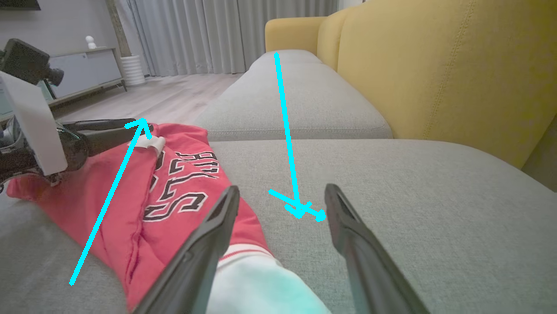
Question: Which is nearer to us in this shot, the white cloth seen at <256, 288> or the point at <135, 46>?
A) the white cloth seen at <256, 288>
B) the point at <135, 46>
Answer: A) the white cloth seen at <256, 288>

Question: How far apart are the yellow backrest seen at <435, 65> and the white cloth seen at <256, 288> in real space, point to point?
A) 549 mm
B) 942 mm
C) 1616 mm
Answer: A) 549 mm

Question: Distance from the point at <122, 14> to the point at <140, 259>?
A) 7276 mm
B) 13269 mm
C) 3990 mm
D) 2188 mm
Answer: C) 3990 mm

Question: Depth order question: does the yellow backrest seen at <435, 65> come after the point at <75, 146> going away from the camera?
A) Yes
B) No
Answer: A) Yes

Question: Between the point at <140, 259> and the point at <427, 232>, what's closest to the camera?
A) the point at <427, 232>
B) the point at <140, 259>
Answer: B) the point at <140, 259>

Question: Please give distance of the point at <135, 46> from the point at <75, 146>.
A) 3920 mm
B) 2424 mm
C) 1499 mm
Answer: A) 3920 mm

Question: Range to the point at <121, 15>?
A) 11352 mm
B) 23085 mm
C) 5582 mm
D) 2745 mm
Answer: D) 2745 mm

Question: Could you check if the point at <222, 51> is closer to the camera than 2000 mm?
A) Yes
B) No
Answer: B) No

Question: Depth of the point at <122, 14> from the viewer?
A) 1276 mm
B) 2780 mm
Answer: B) 2780 mm

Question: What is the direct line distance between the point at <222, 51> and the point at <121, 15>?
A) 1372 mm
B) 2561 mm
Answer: A) 1372 mm

